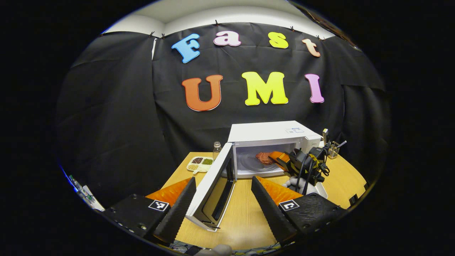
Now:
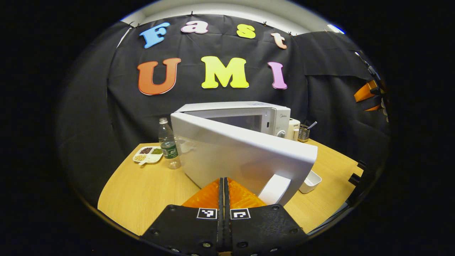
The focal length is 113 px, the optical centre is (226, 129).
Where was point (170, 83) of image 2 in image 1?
[216, 101]
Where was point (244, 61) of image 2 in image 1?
[282, 75]
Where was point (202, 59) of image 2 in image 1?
[242, 75]
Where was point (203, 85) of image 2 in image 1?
[246, 102]
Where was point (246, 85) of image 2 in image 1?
[286, 101]
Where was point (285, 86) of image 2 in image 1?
[322, 100]
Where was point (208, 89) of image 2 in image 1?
[251, 106]
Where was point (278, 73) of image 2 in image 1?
[315, 86]
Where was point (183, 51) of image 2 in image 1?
[223, 67]
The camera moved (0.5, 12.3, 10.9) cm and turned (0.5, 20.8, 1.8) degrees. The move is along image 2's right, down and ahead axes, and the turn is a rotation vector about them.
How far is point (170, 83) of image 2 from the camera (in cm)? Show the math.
Match in image 1: (216, 101)
Lens distortion: too large to triangulate
Depth by eye ≈ 65.3 cm
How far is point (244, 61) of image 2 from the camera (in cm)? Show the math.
Match in image 1: (282, 75)
Lens distortion: too large to triangulate
Depth by eye ≈ 78.0 cm
